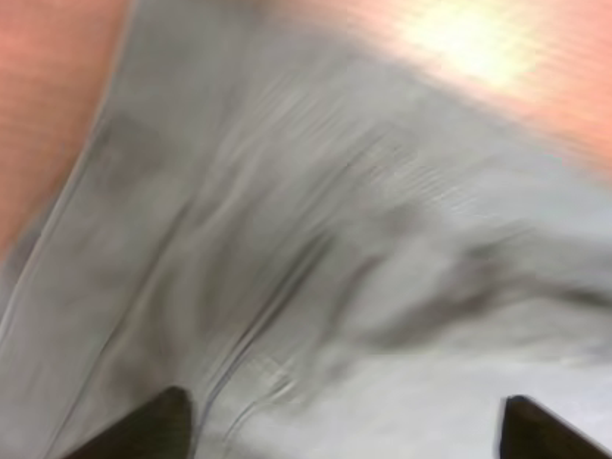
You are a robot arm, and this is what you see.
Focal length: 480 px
With the gripper as reference, the grey cloth at pixel (322,250) sits to the left.
Measured along the approach axis, the fingertips are short of the grey cloth at pixel (322,250) by 5 inches.
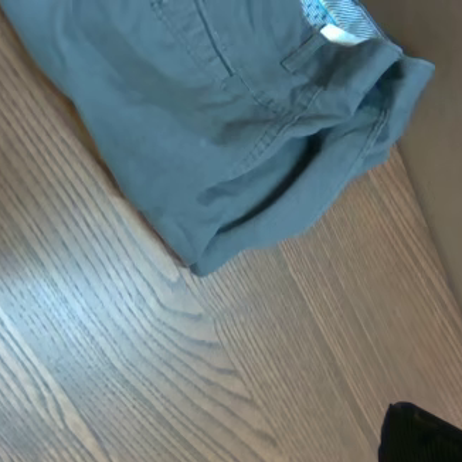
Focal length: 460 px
With the gripper as reference, the grey cloth at pixel (243,112) sits to the right.
Measured along the approach axis, the fingertips are short of the grey cloth at pixel (243,112) by 10 inches.
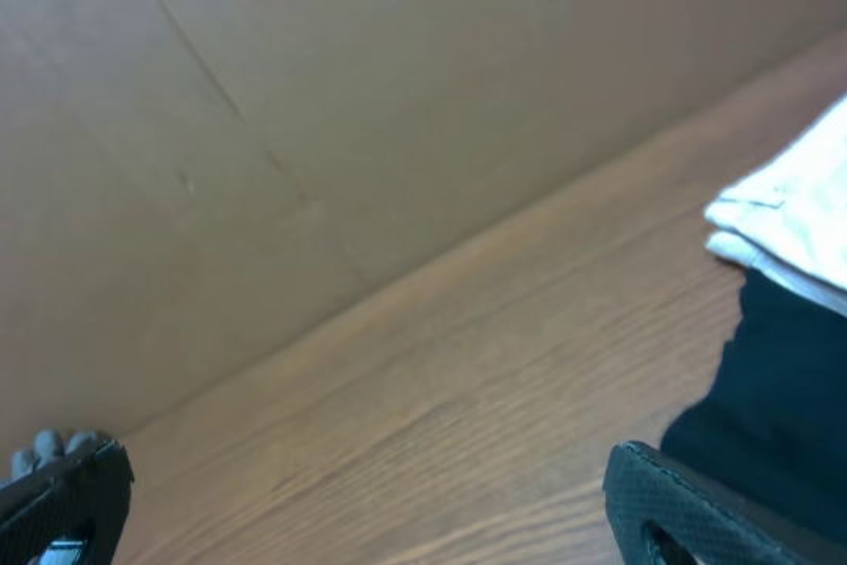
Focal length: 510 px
With the gripper as reference, the black garment at pixel (774,437) sits to the right.
Measured along the approach axis, the fingertips are short of the black garment at pixel (774,437) by 5 inches.
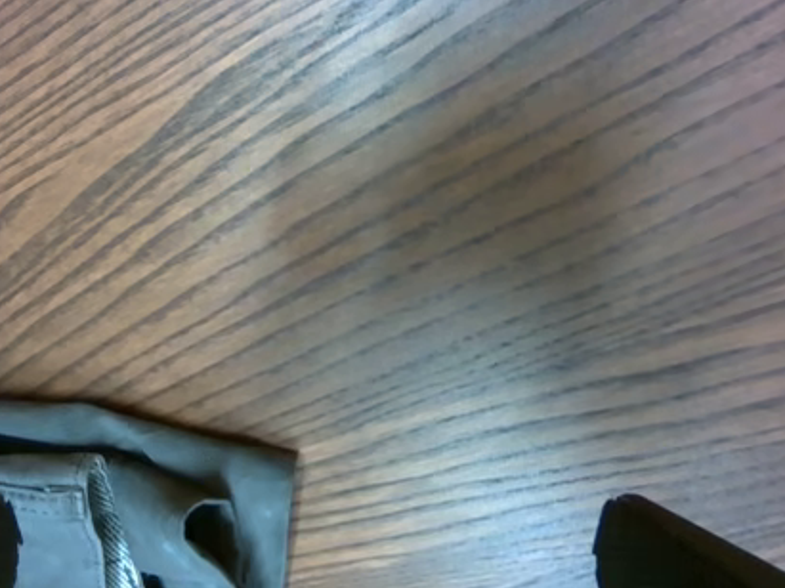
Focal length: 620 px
With the gripper as reference, the grey cloth at pixel (203,489) sits to the left.
Measured along the approach axis, the fingertips are short of the grey cloth at pixel (203,489) by 4 inches.
